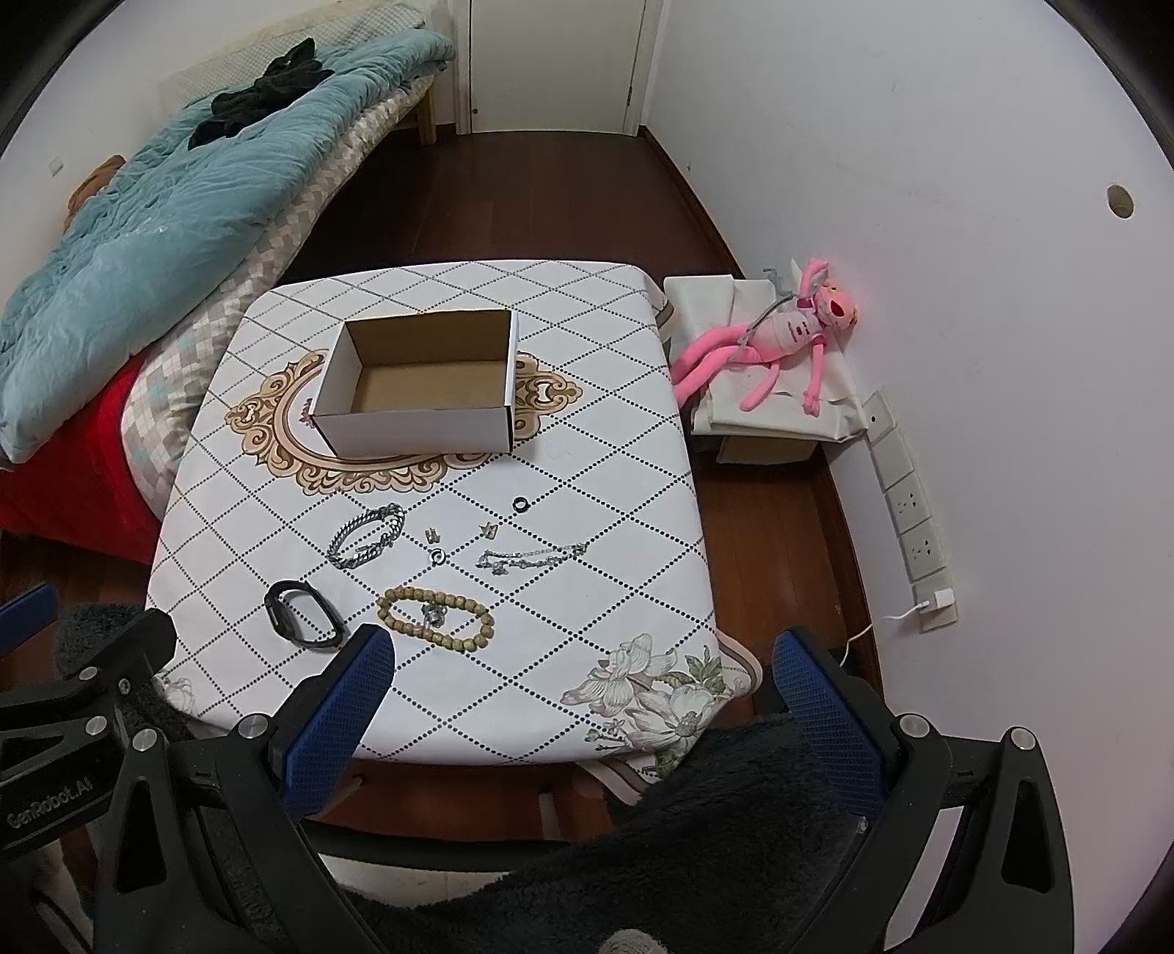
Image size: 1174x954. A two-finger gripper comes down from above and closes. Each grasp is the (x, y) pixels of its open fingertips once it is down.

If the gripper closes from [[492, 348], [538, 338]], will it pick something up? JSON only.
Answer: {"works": true}

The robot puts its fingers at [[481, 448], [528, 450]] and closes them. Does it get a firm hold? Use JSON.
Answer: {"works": false, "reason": "misses"}

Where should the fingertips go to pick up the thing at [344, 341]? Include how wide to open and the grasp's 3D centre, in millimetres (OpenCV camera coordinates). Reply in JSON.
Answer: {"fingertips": [[492, 373], [534, 375]], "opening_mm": 39, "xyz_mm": [-64, -115, 404]}

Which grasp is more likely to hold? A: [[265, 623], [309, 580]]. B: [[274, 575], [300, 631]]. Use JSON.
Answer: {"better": "A", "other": "finger_hits_object"}

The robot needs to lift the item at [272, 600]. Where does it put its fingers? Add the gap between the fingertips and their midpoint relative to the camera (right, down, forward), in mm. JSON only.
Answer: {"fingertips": [[289, 566], [293, 662]], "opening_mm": 86, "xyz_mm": [-251, 98, 321]}

